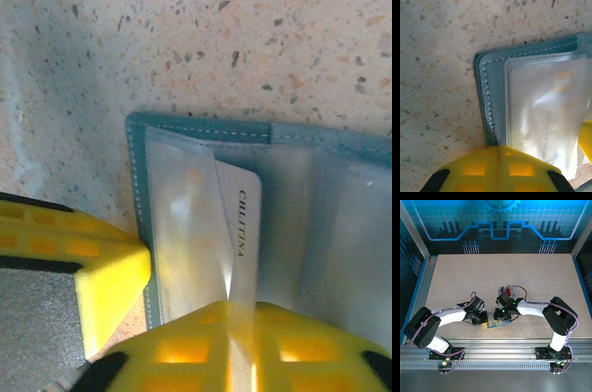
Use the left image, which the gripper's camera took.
how much do we translate the arm in the plane at right angles to the fingers to target the silver-grey card near (247, 245)
I need it in inches.
Right: 0.0 inches; up: 0.9 inches.
